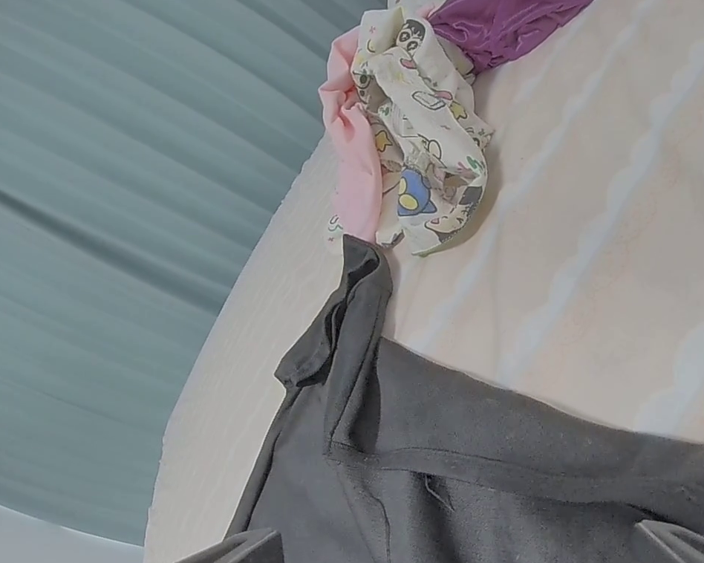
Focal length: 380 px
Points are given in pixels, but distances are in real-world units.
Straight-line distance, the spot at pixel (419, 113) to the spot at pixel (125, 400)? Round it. Somewhere around 198 centimeters.
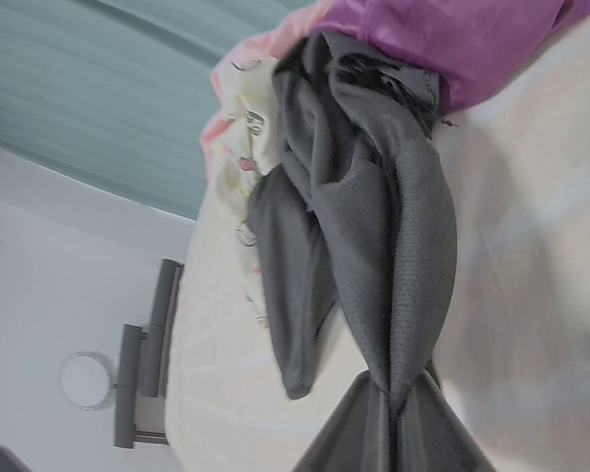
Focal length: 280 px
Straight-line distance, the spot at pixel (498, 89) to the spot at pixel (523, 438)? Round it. Somewhere around 18 centimeters.
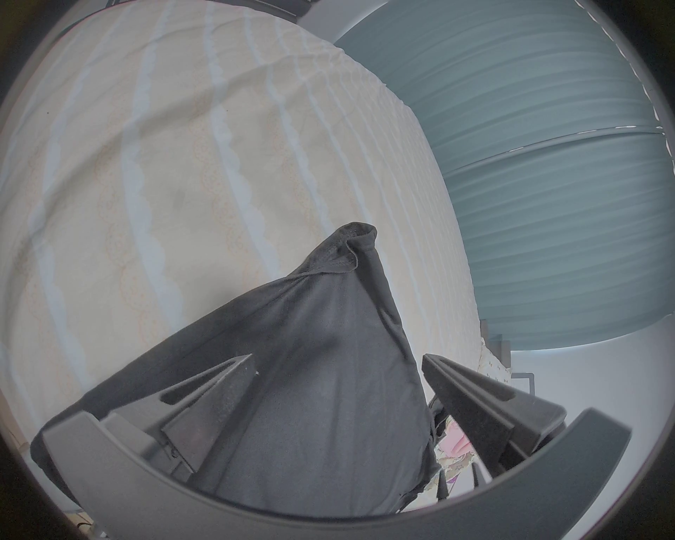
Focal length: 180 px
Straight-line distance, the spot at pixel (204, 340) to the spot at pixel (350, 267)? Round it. Somewhere around 14 centimeters.
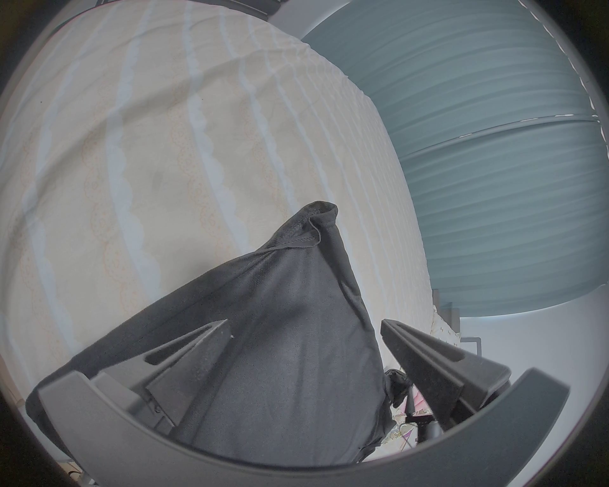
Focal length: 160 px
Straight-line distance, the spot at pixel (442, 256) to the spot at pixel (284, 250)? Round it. Somewhere around 163 centimeters.
